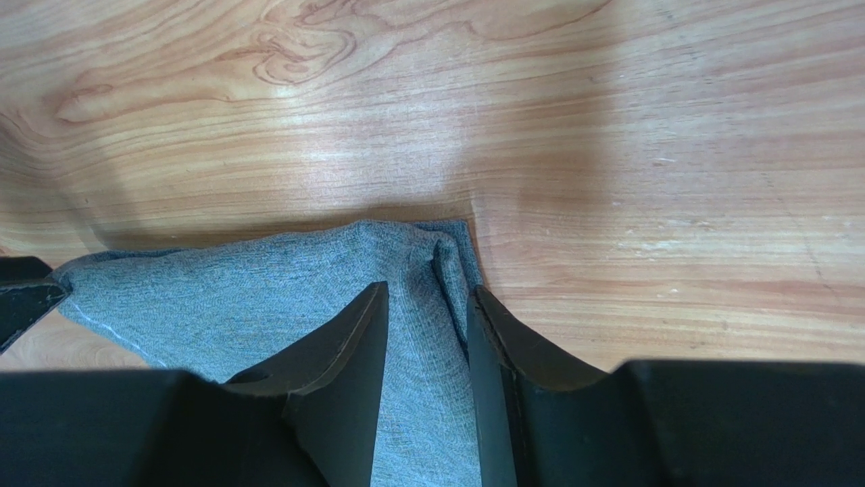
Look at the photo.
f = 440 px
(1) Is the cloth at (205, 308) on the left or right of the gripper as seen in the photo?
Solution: left
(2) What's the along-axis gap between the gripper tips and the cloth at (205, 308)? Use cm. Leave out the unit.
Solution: 3.8
